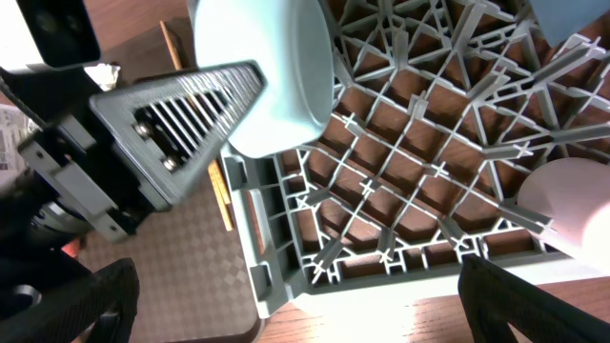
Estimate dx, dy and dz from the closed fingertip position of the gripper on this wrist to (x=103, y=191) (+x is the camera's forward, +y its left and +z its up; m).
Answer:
(0.052, 0.095, 0.025)

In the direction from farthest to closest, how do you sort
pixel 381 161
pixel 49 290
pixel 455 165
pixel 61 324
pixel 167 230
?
pixel 167 230
pixel 381 161
pixel 455 165
pixel 49 290
pixel 61 324

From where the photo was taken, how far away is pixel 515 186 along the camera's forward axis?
277 mm

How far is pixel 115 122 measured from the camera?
5.98 inches

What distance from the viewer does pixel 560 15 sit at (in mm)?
169

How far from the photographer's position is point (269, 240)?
0.285m

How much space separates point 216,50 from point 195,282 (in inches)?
12.64

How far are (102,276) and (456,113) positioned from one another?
0.302 metres

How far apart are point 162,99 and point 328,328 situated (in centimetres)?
29.7

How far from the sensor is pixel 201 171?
170mm

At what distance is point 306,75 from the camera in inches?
6.90

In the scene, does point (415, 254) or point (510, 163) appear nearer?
point (510, 163)

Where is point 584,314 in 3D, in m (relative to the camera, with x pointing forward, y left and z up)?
(0.059, -0.055, -0.028)

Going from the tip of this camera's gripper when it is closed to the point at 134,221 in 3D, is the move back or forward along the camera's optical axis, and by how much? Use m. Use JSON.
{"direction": "forward", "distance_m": 0.065}

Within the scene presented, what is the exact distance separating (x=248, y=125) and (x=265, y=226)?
133mm

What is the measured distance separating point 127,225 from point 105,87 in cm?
33.6

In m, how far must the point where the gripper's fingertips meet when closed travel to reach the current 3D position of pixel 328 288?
0.243

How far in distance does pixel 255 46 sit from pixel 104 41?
15.62 inches

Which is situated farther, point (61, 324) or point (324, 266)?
point (324, 266)

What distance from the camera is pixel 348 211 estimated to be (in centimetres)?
33.0

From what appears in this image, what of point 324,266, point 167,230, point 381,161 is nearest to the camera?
point 324,266

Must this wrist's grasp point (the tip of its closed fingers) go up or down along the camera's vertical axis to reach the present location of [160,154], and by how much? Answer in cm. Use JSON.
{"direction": "up", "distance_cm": 4.3}

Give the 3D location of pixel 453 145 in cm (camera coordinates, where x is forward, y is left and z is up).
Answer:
(29.3, -14.4, 2.3)

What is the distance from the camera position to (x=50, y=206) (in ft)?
0.578

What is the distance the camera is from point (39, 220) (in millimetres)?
182

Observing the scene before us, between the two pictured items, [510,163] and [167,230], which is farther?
[167,230]

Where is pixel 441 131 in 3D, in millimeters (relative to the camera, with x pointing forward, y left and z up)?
(294, -133, 37)
